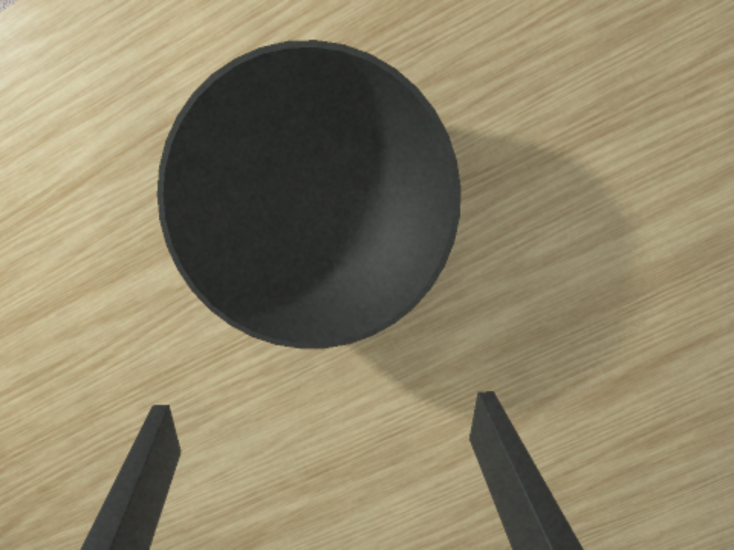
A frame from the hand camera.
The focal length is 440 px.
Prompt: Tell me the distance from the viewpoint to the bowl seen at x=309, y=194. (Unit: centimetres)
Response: 24.8 centimetres

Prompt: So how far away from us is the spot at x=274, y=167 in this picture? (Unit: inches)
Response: 9.6 inches

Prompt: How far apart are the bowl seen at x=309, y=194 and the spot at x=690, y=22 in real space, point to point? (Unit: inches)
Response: 8.6 inches

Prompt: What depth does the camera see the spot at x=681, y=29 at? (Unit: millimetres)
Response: 241 millimetres

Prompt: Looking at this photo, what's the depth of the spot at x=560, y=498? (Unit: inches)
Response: 11.6 inches

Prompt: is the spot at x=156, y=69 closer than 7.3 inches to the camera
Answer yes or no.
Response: no

